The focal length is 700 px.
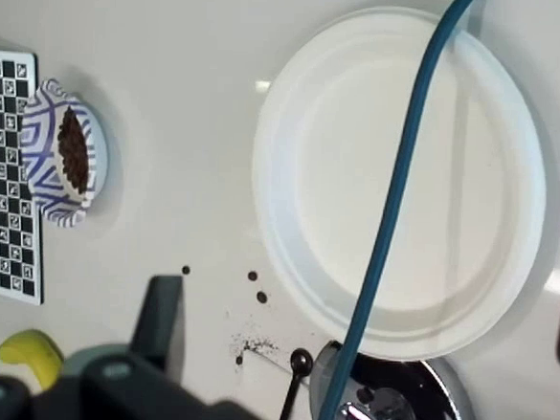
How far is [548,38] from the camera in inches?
15.18

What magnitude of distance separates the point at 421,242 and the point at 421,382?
89 millimetres

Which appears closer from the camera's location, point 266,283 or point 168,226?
point 266,283

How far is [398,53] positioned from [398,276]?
0.144 metres

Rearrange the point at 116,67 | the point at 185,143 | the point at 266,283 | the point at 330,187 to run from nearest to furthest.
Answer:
the point at 330,187 < the point at 266,283 < the point at 185,143 < the point at 116,67

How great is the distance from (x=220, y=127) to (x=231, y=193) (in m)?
0.056

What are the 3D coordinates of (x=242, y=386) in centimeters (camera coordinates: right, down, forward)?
(-3.3, 15.3, 60.0)

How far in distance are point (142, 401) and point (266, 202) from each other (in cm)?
42.5

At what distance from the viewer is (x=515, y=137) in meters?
0.385

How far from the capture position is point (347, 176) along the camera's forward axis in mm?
492

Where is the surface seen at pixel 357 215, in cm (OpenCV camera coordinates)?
(5.3, 0.4, 49.0)

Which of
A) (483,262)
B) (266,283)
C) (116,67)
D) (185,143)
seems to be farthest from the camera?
(116,67)

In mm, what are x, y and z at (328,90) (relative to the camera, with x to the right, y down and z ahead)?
(33, -83, 495)

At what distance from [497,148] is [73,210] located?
462 millimetres

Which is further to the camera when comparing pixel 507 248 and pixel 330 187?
pixel 330 187

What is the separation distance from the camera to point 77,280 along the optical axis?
78.5 centimetres

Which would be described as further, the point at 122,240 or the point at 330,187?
the point at 122,240

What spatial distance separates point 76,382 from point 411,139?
1.020ft

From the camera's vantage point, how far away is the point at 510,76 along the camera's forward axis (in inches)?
15.85

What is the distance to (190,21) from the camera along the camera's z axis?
1.960 feet

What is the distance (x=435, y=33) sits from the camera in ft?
1.323

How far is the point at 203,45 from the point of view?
591mm

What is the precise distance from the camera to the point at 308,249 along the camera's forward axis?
522 mm
